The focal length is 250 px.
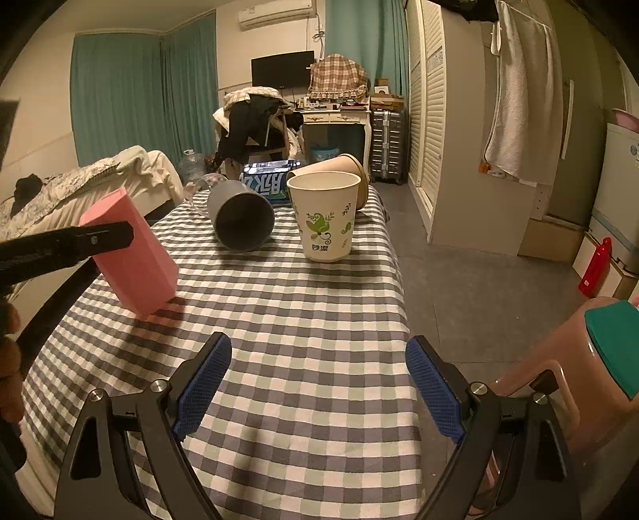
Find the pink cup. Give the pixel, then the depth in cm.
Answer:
(132, 260), 14.3 cm

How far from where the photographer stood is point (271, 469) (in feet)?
0.326

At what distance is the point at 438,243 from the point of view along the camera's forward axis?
4.147ft

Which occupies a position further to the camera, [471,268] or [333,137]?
[333,137]

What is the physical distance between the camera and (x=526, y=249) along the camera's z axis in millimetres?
1113

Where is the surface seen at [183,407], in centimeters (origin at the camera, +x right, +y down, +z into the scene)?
(-4.4, 4.4, 6.1)

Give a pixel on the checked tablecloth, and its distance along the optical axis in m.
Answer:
(304, 320), 0.193 m

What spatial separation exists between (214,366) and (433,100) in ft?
5.882

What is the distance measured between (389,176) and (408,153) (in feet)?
1.093

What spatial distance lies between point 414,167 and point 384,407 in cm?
221.8

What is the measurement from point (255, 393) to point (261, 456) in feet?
0.143

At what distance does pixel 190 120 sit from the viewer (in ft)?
8.666

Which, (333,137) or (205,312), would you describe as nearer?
(205,312)

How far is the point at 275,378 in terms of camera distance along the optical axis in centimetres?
15.1

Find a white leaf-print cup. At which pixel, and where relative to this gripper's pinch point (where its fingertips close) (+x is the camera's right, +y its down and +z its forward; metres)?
[326, 216], offset (0.004, -0.083, 0.090)

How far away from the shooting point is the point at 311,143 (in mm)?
2453

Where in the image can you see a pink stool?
(579, 368)

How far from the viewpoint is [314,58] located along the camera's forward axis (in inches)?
75.89

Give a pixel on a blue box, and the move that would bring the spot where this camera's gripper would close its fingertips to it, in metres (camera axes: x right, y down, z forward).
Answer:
[268, 182], offset (-0.084, -0.174, 0.244)

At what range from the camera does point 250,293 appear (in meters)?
0.222

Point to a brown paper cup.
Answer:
(352, 168)

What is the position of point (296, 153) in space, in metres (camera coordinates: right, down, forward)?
(-0.186, -0.910, 1.799)
